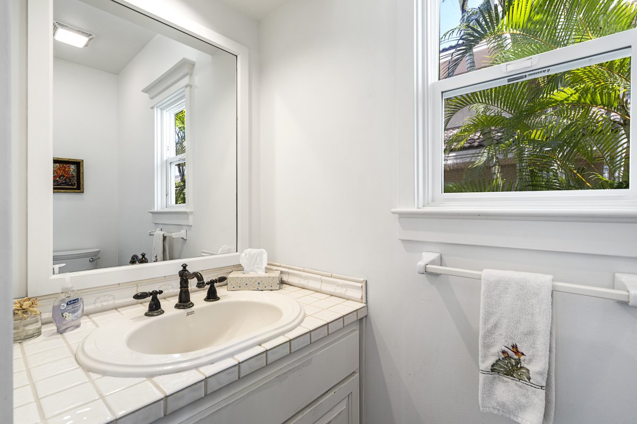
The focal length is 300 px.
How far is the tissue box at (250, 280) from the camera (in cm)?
141.9
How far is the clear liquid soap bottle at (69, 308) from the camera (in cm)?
97.1
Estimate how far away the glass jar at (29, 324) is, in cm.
90.7
